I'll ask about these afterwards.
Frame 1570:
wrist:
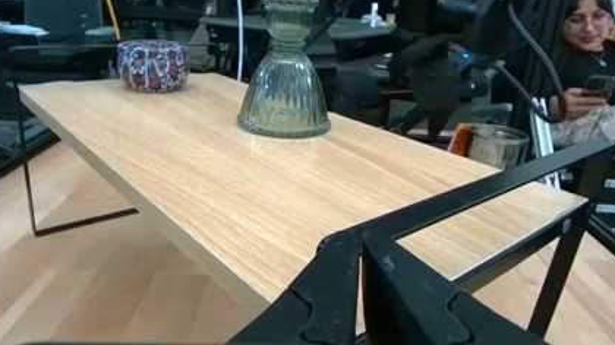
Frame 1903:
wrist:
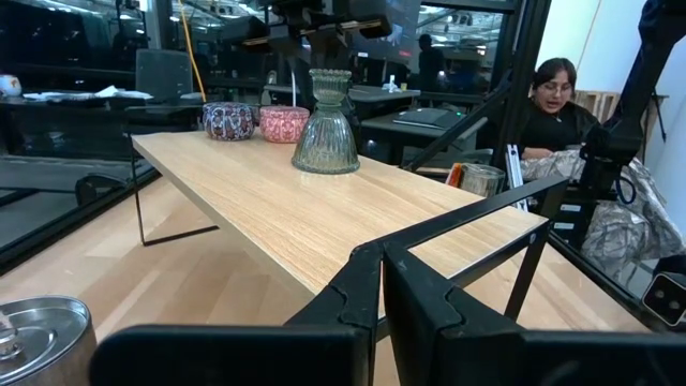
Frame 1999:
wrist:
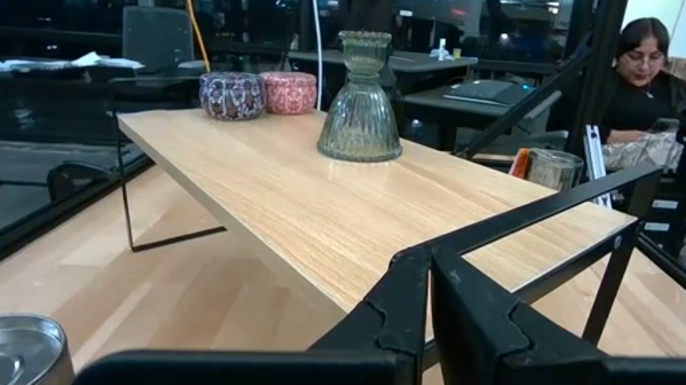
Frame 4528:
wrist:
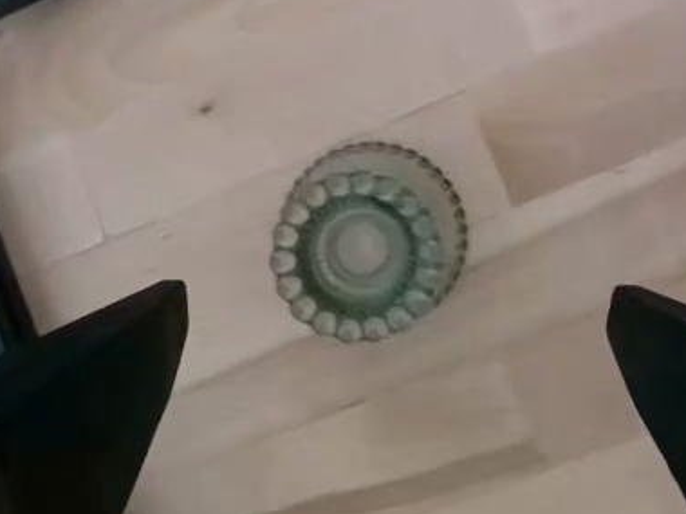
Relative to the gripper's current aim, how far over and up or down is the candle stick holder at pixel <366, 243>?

0.5 centimetres to the left, 0.3 centimetres up

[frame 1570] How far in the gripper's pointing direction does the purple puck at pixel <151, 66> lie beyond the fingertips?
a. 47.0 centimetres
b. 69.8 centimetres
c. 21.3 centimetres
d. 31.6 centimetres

d. 31.6 centimetres

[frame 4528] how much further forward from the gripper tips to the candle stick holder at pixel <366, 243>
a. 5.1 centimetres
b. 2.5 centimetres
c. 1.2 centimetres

b. 2.5 centimetres

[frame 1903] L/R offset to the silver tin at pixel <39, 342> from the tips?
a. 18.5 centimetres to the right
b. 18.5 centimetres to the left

b. 18.5 centimetres to the left

